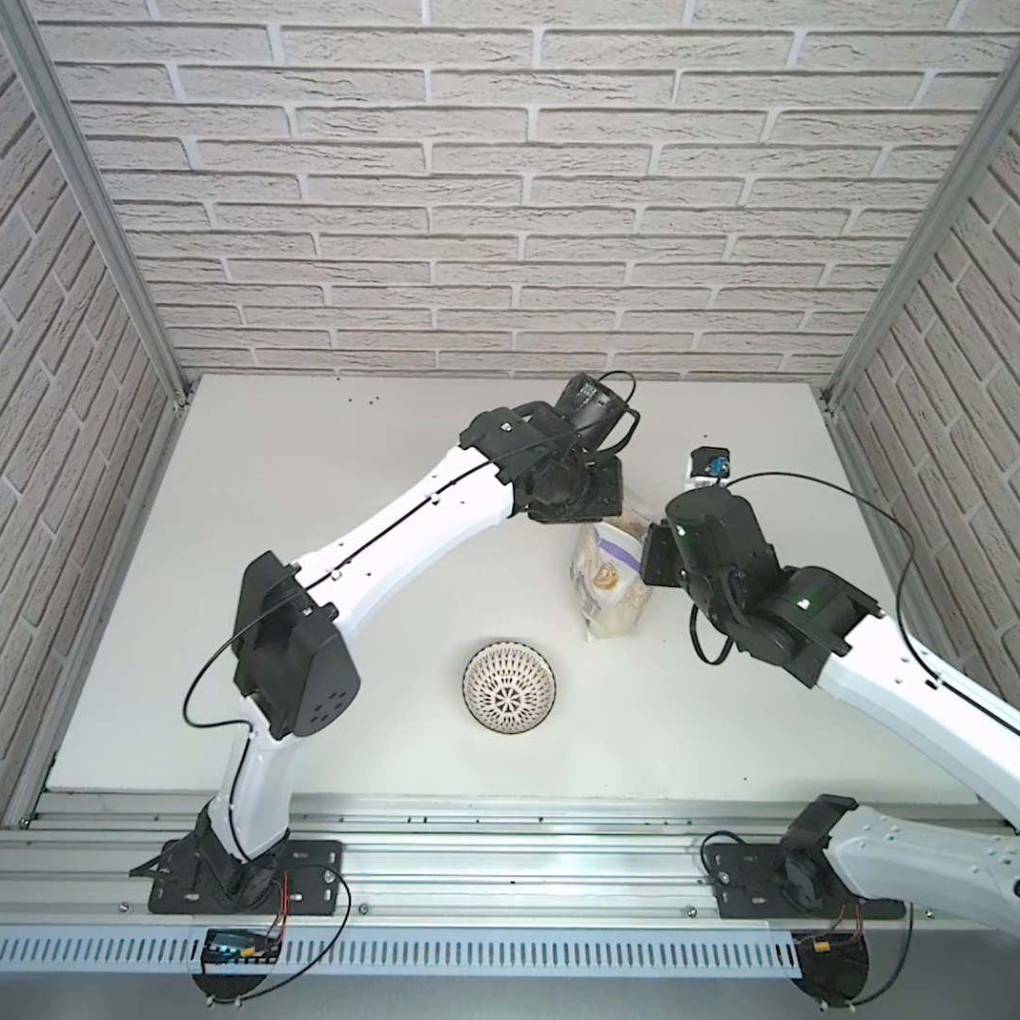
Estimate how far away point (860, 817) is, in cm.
65.3
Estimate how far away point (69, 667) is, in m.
0.95
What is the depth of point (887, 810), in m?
0.64
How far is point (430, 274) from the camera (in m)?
1.08
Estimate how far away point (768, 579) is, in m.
0.57
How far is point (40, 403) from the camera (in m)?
0.87
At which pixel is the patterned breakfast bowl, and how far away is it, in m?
(509, 686), 0.879 m
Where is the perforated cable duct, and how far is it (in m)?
(173, 951), 0.712 m
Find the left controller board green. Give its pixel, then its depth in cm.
(224, 947), 73.3 cm
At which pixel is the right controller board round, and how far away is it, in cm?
(834, 966), 70.3 cm
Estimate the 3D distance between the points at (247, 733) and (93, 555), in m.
0.59
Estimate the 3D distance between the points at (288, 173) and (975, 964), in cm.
122.0
